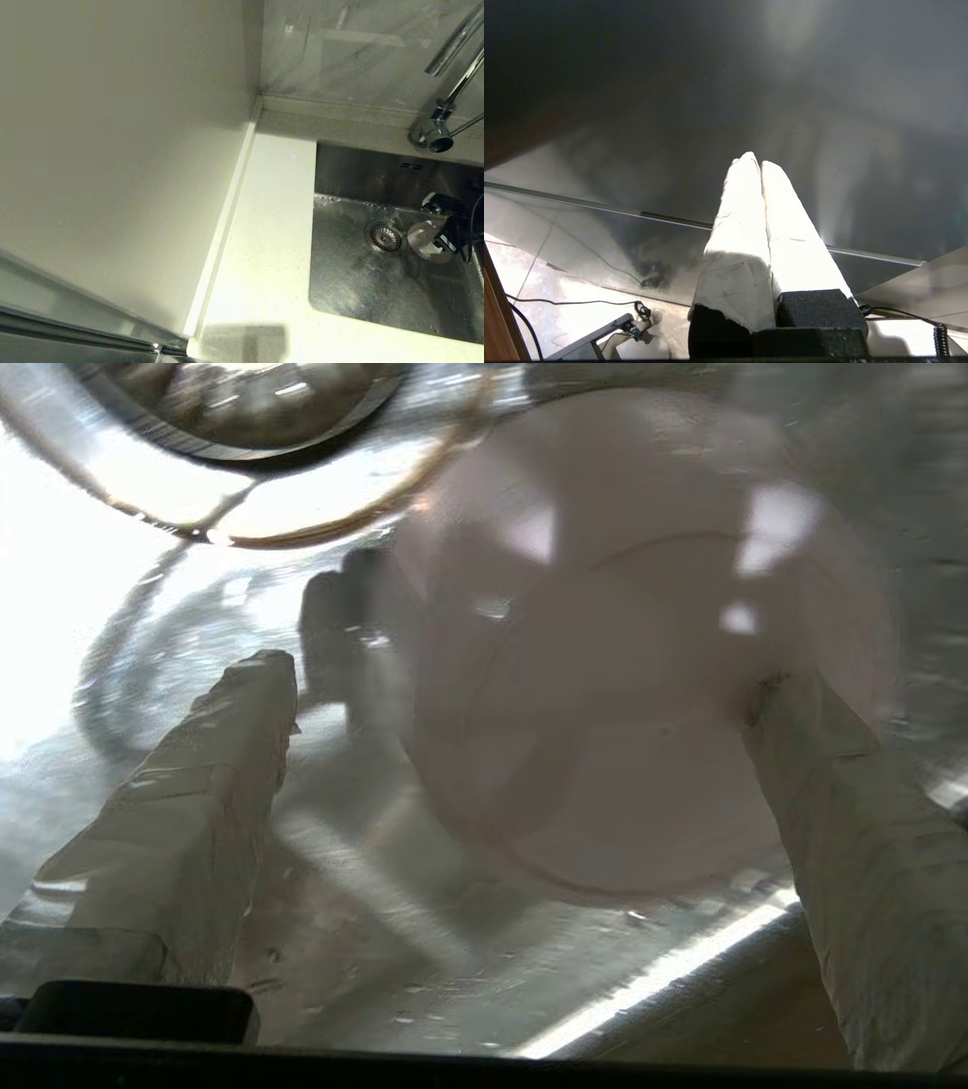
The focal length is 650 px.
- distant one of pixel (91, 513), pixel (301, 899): Pixel (301, 899).
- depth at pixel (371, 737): 18.3 centimeters.
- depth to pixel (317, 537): 16.5 centimeters.
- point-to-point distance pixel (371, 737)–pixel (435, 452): 7.7 centimeters.
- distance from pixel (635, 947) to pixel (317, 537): 17.2 centimeters.
